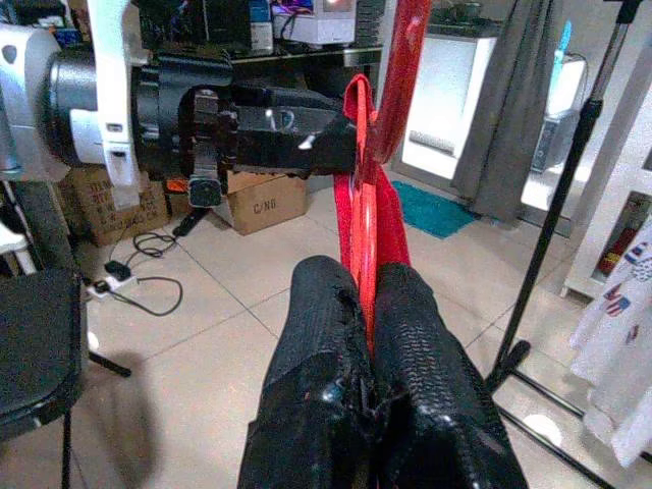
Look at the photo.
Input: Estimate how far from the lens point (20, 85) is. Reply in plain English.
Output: Point (20, 85) sits 154 mm from the camera.
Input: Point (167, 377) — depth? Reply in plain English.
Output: The distance between the camera and point (167, 377) comes out to 1038 mm.
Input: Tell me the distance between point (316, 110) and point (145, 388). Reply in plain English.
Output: The estimated distance from point (145, 388) to point (316, 110) is 1037 mm.
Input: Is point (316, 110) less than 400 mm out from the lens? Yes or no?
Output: yes
